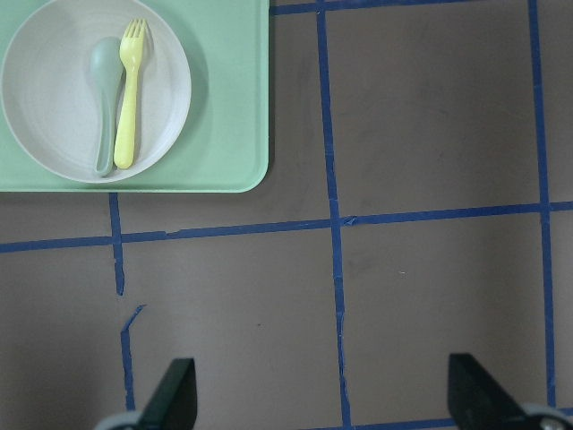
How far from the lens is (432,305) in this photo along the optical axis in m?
0.481

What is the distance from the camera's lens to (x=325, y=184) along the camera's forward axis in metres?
0.469

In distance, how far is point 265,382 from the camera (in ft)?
1.578

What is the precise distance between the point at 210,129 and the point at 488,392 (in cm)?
40.1

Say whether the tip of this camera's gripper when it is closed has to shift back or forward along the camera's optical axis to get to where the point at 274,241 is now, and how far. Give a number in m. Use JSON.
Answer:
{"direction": "forward", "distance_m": 0.311}

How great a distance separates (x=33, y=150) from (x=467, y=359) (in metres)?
0.468

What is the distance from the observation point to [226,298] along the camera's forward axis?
474 millimetres

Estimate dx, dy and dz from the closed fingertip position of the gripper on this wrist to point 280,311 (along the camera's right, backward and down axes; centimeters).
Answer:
(-2.0, -31.6, 5.1)

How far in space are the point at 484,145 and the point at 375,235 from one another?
0.524 feet

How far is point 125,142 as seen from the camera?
443 mm

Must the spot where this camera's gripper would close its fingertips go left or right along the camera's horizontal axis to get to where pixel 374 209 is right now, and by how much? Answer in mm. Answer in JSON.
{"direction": "right", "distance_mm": 86}

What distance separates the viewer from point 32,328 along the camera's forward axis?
470mm

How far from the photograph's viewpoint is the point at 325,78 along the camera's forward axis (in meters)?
0.462

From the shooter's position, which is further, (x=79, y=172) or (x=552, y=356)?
(x=552, y=356)

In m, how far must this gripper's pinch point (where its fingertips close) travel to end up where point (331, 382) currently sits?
0.352

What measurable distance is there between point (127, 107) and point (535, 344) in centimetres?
53.6

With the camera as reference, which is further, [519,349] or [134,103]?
[519,349]

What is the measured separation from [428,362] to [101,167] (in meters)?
0.430

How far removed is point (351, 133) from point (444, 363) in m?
0.288

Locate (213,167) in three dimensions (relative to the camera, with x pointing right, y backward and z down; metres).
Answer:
(-0.083, -0.464, -0.054)

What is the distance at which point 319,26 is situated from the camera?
45.9 cm

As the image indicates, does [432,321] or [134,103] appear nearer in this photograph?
[134,103]

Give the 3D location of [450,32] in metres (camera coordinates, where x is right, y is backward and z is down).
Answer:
(0.182, -0.462, -0.205)

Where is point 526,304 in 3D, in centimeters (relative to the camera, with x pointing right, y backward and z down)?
(27.9, -48.3, 10.2)

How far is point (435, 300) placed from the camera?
0.480m
